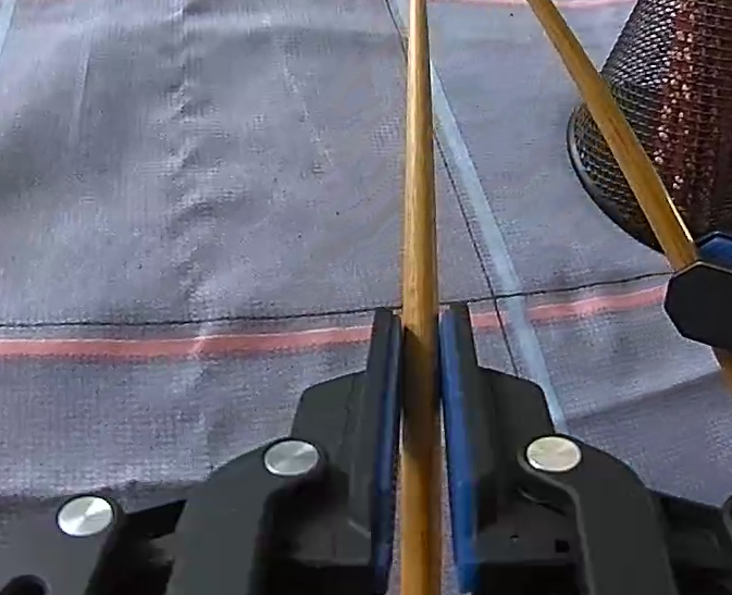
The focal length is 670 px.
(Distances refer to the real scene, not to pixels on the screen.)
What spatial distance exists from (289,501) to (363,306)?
10.7cm

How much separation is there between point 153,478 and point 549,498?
0.102 meters

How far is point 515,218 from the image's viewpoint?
0.209 meters

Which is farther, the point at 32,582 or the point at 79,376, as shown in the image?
the point at 79,376

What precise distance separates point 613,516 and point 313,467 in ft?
0.122

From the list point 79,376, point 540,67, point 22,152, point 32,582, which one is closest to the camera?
point 32,582

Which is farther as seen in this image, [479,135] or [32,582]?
[479,135]

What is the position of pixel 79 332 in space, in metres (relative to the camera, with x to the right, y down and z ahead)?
(-0.074, 0.012, 0.163)

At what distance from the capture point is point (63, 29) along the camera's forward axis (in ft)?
0.694

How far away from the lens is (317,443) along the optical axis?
92 millimetres

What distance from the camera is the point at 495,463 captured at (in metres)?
0.085

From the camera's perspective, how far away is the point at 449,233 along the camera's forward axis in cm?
20.1

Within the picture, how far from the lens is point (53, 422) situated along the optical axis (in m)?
0.151

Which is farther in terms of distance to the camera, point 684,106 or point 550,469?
point 684,106

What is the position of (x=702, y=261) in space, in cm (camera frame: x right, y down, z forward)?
(7.1, -0.5, 13.0)

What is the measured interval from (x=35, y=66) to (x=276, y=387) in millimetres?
138

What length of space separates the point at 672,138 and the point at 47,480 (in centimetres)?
19.6

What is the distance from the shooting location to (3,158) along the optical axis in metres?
0.182

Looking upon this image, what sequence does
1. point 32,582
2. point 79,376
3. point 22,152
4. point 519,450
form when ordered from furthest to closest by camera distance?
point 22,152 → point 79,376 → point 519,450 → point 32,582

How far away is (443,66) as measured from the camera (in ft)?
0.787

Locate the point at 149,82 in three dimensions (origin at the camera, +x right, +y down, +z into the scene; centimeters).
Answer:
(-7.4, -6.9, 20.8)

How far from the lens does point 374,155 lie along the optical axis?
0.212 m

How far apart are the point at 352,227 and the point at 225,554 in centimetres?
13.6
